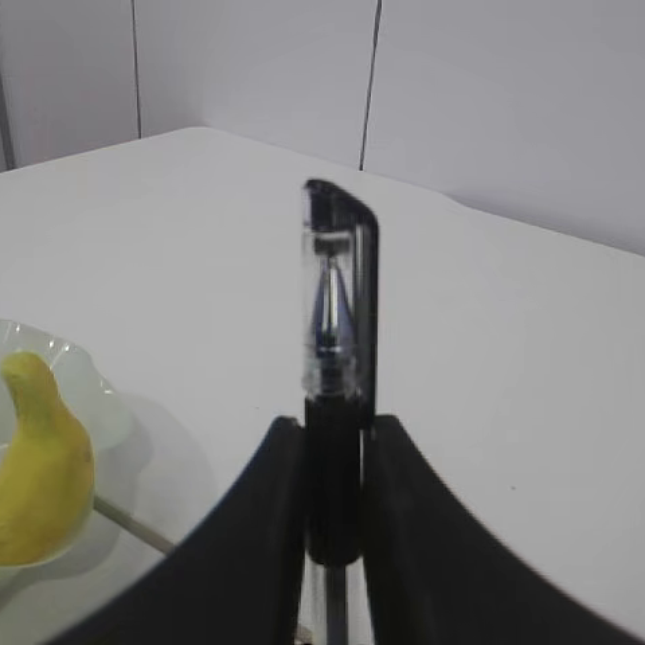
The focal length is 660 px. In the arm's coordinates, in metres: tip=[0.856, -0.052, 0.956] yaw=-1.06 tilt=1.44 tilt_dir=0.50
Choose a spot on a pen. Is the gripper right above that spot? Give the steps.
Pen: at (336, 402)
Where the gripper would land: (330, 435)
Error right in the image ≈ -0.001 m
Error up in the image ≈ -0.005 m, after correcting for the viewing angle (in raw pixels, the point is above the landing spot)
Image right, in the arm's axes = (cos(yaw), sin(yaw)) = (cos(-1.06), sin(-1.06)) = (0.489, -0.872)
Image up, in the arm's axes = (-sin(yaw), cos(yaw)) = (0.872, 0.489)
Move = error right × image right + error up × image up = -0.001 × (0.489, -0.872) + (-0.005) × (0.872, 0.489) = (-0.005, -0.002) m
Target = tip + move = (0.856, -0.052) + (-0.005, -0.002) = (0.851, -0.054) m
Distance to move = √((-0.005)² + (-0.002)²) = 0.005 m
Lined up (within 0.02 m)? 0.005 < 0.02, so yes
